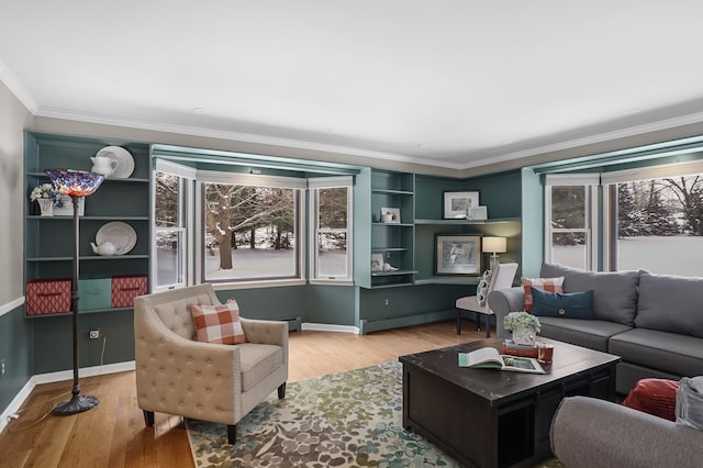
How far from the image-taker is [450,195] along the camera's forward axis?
19.5 ft

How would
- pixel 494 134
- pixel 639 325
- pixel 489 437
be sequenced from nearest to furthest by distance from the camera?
pixel 489 437
pixel 639 325
pixel 494 134

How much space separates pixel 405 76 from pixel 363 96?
0.48 metres

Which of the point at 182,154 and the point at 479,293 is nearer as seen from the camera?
the point at 182,154

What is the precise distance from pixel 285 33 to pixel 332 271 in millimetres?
3631

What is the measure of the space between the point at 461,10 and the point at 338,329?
13.7 feet

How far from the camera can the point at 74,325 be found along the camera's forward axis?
2959mm

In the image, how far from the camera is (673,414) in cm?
160

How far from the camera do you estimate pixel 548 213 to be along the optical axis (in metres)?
5.25

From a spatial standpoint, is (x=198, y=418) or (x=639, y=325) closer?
(x=198, y=418)

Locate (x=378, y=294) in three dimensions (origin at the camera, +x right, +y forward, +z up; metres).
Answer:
(0.38, 5.33, -0.86)

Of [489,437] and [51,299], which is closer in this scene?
[489,437]

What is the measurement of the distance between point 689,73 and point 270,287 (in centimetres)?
462

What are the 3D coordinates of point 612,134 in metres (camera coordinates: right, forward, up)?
(2.85, 4.15, 1.09)

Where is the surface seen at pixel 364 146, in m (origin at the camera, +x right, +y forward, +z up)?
(0.16, 4.87, 1.12)

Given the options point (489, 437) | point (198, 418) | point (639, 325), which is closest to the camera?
point (489, 437)

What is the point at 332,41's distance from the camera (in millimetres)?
2262

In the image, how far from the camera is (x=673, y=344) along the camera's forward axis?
2.89 meters

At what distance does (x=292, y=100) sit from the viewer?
3232 millimetres

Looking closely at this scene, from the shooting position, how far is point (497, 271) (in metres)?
4.55

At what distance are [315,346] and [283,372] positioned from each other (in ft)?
5.07

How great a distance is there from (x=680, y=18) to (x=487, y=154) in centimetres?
331

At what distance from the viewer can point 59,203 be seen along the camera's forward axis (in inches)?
133
